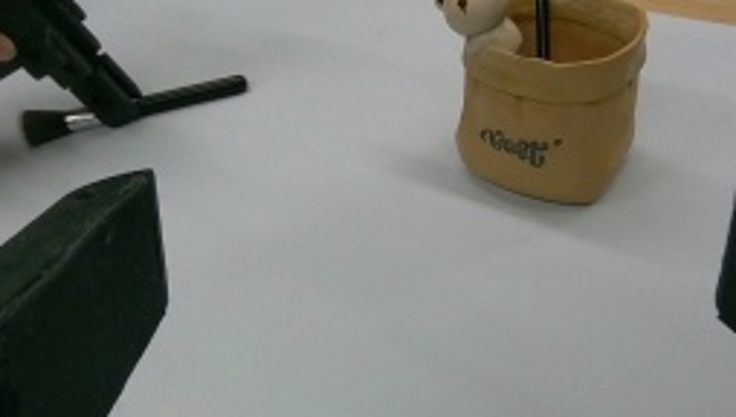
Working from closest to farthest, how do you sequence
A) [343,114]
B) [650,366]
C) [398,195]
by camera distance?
1. [650,366]
2. [398,195]
3. [343,114]

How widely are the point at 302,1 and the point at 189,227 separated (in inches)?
10.45

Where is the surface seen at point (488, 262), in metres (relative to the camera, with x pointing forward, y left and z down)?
(0.272, -0.052, 0.023)

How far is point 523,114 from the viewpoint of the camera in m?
0.26

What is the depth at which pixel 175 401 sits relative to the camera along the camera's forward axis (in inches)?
9.76

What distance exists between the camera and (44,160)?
0.39m

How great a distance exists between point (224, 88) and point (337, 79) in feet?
0.24

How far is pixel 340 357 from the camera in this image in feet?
0.82

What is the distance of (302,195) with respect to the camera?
12.85 inches

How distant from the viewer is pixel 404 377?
238 millimetres

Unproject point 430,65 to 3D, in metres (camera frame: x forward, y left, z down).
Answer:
(0.403, -0.041, -0.094)

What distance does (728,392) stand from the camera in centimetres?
21.2

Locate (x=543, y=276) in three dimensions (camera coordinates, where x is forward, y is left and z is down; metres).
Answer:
(0.261, -0.073, 0.028)

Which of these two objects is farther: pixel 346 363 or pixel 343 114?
pixel 343 114

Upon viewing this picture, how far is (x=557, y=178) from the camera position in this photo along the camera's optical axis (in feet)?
0.91

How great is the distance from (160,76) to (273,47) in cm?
8.4

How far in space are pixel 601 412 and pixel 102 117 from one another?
332mm

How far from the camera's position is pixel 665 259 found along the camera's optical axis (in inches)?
10.13

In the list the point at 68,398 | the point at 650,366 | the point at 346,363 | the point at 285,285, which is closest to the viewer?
the point at 68,398

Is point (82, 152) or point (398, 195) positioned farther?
point (82, 152)

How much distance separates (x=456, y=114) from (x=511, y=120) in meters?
0.09

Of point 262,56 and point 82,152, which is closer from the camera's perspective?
point 82,152

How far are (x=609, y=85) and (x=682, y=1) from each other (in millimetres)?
268
